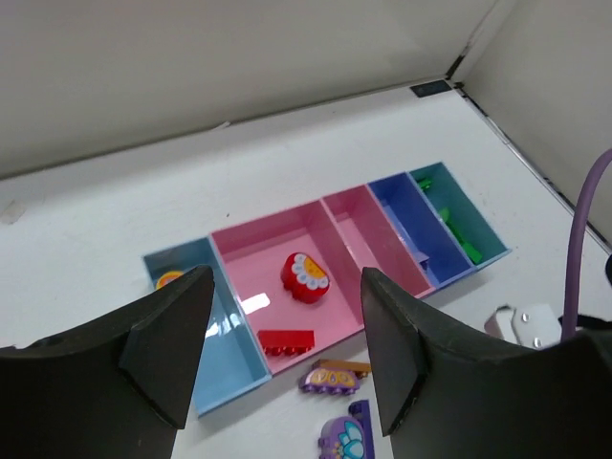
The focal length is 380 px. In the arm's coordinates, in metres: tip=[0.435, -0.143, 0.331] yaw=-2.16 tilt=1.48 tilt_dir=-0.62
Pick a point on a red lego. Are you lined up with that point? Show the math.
Red lego: pixel (277, 341)
Going straight down, the gripper lands at: (229, 392)
Offset right in the picture ~ 0.050 m
Offset up in the picture ~ 0.062 m
Picture right, in the arm's axes = (cos(yaw), sin(yaw)) = (cos(-2.16), sin(-2.16)) = (-0.556, -0.831)
Picture up, in the arm's axes = (-sin(yaw), cos(yaw)) = (0.831, -0.556)
Move = offset right * picture right + offset up * picture up = 0.050 * (-0.556, -0.831) + 0.062 * (0.831, -0.556) = (0.024, -0.076) m
New position = tip + move = (0.435, -0.143) + (0.024, -0.076) = (0.459, -0.219) m
Length of the move = sqrt(0.024**2 + (-0.076)**2) = 0.080 m
Lined up (within 0.02 m)? 0.080 >= 0.02, so no
